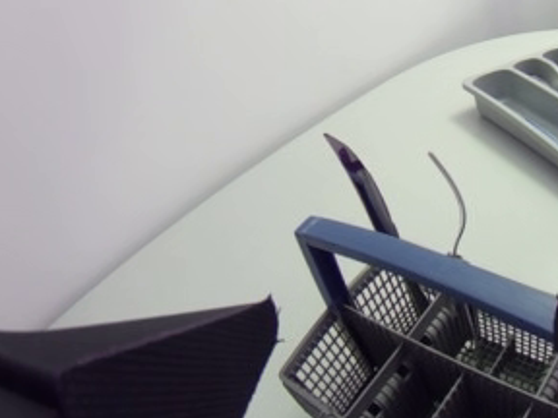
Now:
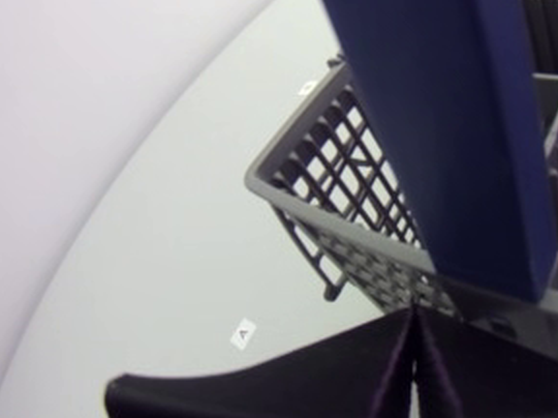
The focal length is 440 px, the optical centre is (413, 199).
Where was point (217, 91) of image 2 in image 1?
[275, 189]
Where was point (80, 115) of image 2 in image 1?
[163, 163]
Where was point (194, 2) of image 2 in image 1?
[276, 95]
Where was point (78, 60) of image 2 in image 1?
[172, 121]
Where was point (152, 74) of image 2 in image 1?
[228, 146]
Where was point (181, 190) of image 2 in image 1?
[230, 267]
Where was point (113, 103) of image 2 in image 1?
[191, 161]
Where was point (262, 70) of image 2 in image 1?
[312, 189]
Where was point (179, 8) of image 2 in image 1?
[262, 98]
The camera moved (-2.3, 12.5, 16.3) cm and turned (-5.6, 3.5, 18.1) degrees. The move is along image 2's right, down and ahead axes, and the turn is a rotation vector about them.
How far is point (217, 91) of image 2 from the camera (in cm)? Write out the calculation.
Match in image 1: (275, 189)
Lens distortion: too large to triangulate
Depth: about 48.3 cm
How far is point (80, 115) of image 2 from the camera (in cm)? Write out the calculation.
Match in image 1: (163, 163)
Lens distortion: too large to triangulate
Depth: about 43.4 cm
